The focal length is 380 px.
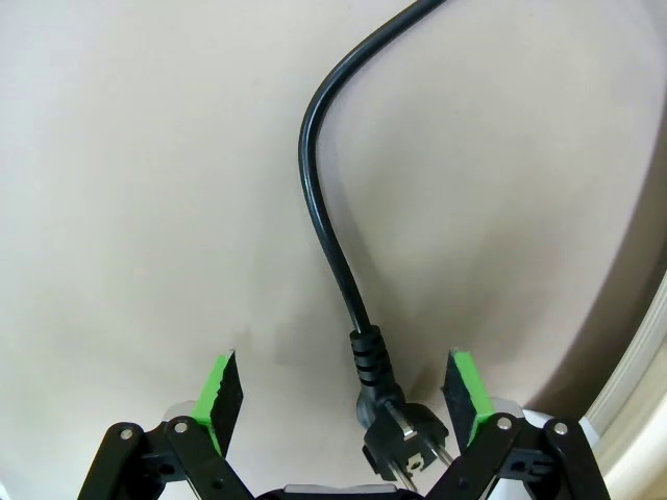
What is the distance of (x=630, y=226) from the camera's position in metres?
0.133

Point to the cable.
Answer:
[320,211]

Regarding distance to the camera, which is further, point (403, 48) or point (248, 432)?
point (248, 432)

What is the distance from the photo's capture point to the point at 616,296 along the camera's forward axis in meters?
0.143

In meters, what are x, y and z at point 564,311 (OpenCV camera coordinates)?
(0.100, 0.024, 0.145)

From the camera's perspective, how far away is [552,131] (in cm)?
12.6

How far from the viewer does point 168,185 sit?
140 millimetres

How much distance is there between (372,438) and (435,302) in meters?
0.061

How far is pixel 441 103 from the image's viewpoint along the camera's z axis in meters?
0.127

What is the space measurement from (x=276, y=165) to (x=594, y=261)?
13.9 cm

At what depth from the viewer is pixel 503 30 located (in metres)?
0.116

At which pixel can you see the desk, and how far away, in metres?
(126, 156), 0.138 metres

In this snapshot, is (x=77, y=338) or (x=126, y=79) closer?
(x=126, y=79)

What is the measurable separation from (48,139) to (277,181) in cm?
11.9

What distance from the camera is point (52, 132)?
135 mm

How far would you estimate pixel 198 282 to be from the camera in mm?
151

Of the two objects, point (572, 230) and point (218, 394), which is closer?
point (218, 394)

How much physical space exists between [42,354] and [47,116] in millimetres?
136

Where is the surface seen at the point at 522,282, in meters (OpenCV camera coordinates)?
(0.076, 0.010, 0.143)
